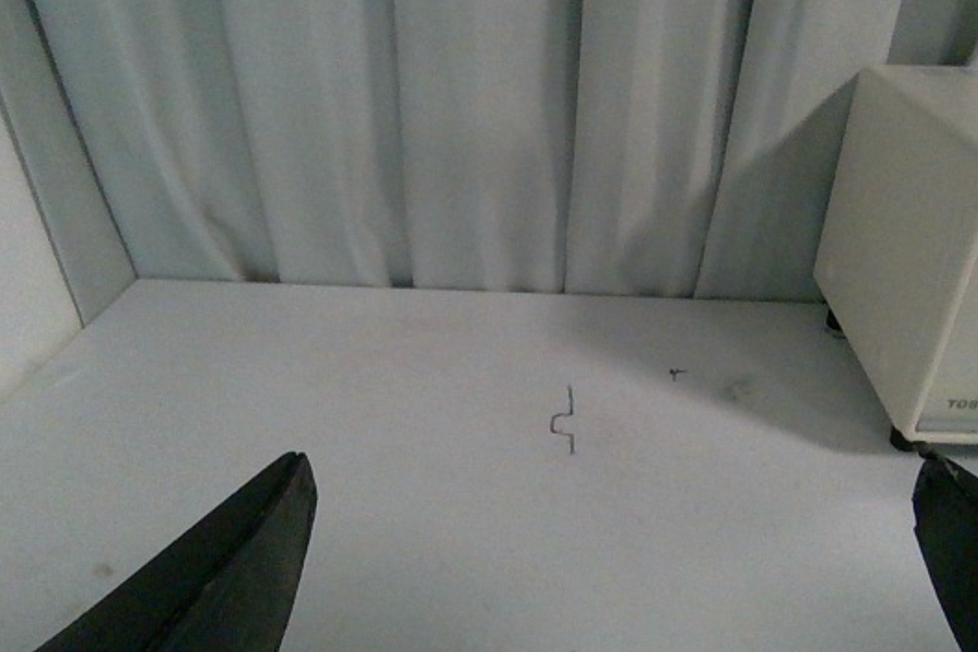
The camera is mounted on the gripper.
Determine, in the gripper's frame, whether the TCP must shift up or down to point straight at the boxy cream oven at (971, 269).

down

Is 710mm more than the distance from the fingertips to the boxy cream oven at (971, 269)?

yes

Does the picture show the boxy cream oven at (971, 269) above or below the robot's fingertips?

above

